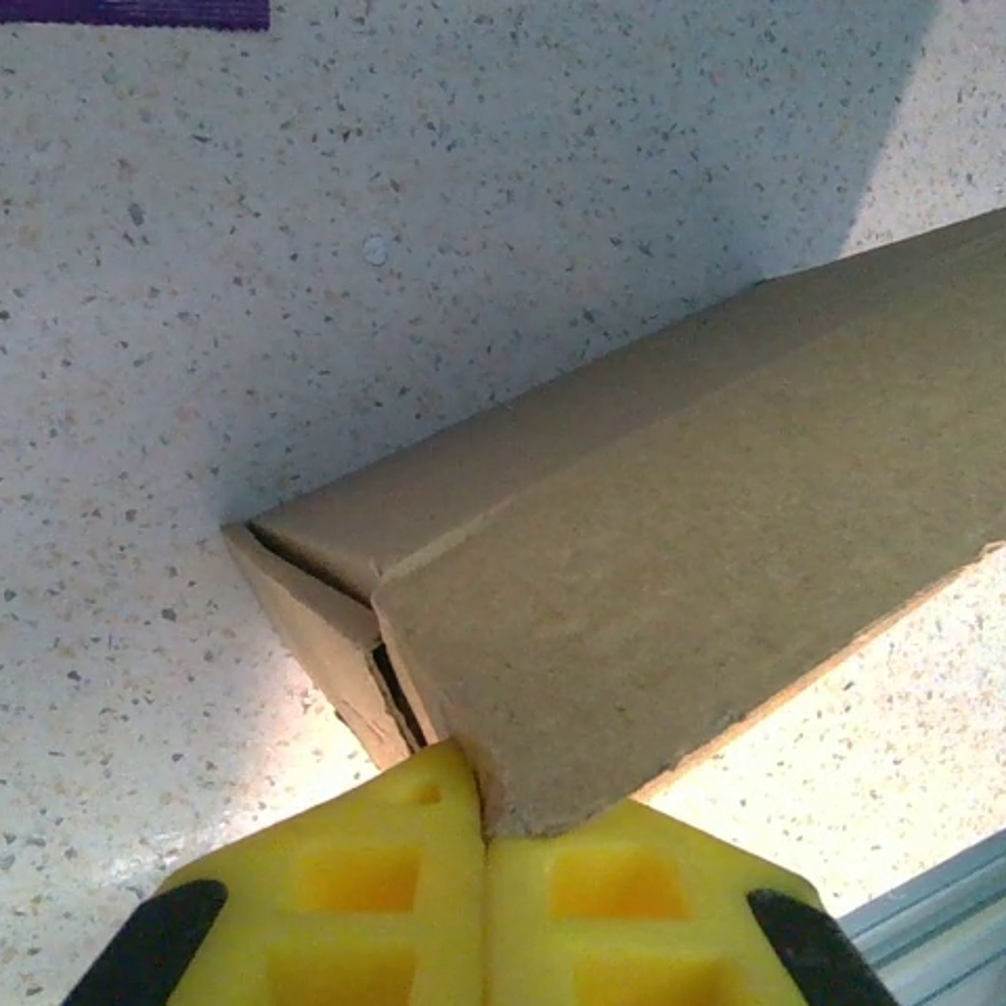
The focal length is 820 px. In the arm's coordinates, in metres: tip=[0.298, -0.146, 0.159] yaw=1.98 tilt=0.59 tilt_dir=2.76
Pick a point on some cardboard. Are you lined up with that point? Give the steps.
Cardboard: at (596, 575)
Going straight down, the gripper lands at: (404, 727)
Error right in the image ≈ 0.019 m
Error up in the image ≈ 0.024 m
Image right, in the arm's axes = (cos(yaw), sin(yaw)) = (cos(1.98), sin(1.98)) = (-0.398, 0.917)
Image up, in the arm's axes = (-sin(yaw), cos(yaw)) = (-0.917, -0.398)
Move = error right × image right + error up × image up = 0.019 × (-0.398, 0.917) + 0.024 × (-0.917, -0.398) = (-0.030, 0.008) m
Goal = tip + move = (0.298, -0.146) + (-0.030, 0.008) = (0.268, -0.138) m
Distance to move = √((-0.030)² + 0.008²) = 0.031 m
Lined up (within 0.02 m)? 0.031 ≥ 0.02, so no
